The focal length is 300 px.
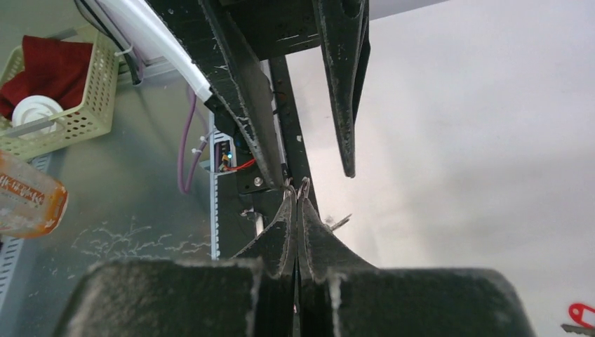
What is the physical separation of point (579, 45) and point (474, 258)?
1.427 feet

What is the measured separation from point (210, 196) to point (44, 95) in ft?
1.433

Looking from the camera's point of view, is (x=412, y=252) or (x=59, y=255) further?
(x=59, y=255)

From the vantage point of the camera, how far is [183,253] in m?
0.445

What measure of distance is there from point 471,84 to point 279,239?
0.542m

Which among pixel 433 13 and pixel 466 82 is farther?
pixel 433 13

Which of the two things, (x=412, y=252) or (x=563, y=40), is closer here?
(x=412, y=252)

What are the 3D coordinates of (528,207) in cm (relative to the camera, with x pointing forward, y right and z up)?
(39.7, 30.3, -5.1)

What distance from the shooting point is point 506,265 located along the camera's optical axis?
0.367 metres

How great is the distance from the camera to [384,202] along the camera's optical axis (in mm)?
436

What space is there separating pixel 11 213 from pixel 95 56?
347 mm

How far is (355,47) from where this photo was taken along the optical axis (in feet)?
0.397

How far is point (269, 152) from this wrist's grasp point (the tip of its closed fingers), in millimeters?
29

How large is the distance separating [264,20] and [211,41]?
0.135 ft

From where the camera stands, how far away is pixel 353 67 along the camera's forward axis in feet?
0.411

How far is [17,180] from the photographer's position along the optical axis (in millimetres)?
445

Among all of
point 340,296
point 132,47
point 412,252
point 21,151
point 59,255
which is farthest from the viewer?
point 132,47

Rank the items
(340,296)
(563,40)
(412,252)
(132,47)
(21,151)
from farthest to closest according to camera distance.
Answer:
(132,47) > (21,151) > (563,40) > (412,252) > (340,296)

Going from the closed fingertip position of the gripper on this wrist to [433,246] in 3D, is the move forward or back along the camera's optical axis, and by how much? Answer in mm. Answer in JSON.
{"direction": "forward", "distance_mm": 245}

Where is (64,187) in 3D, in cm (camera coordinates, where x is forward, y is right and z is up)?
(52.8, -41.6, -3.3)

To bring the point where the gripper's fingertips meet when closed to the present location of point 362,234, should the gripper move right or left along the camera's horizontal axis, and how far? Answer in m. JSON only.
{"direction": "right", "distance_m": 0.088}

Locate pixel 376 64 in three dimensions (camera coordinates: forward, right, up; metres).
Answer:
(0.575, 0.146, 0.197)

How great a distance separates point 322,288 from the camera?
43 millimetres

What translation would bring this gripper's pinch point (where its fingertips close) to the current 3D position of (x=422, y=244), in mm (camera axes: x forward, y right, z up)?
(248, 163, -83)

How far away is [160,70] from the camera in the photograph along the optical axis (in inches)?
26.67

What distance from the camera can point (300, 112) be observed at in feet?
1.805

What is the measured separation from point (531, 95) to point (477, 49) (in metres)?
0.131
